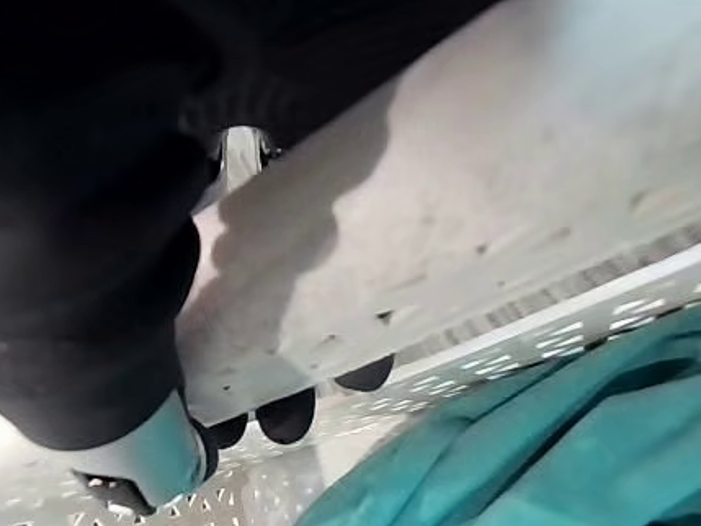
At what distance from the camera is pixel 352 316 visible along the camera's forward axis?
0.09 metres

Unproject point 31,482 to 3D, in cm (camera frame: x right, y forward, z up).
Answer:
(-8.7, 11.8, -6.0)

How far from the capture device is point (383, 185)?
0.07 m

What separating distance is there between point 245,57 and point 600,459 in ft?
0.46

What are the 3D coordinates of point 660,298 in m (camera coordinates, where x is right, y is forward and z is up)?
(0.089, 0.162, -0.011)

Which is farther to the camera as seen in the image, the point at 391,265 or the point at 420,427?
the point at 420,427

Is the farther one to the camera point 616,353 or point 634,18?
point 616,353

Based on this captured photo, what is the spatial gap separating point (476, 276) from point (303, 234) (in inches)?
1.22

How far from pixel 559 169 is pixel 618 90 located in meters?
0.01

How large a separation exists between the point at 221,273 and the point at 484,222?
0.131 feet

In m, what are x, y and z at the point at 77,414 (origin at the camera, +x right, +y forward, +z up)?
(-0.037, 0.062, -0.021)

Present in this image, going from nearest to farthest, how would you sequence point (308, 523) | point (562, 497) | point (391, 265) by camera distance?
point (391, 265) < point (562, 497) < point (308, 523)

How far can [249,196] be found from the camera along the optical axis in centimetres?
7.4

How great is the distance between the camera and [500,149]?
6.8 cm

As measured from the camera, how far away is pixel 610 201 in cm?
7.7

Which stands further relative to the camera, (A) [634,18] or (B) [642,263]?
(B) [642,263]

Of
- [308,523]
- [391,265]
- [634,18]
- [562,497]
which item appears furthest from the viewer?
[308,523]

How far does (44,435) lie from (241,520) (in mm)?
220

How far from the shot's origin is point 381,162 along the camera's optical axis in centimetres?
6.9

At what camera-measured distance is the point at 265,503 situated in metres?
0.26

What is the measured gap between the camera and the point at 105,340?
56mm

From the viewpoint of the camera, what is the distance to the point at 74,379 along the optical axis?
0.188ft

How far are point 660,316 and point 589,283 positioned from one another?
0.05 meters
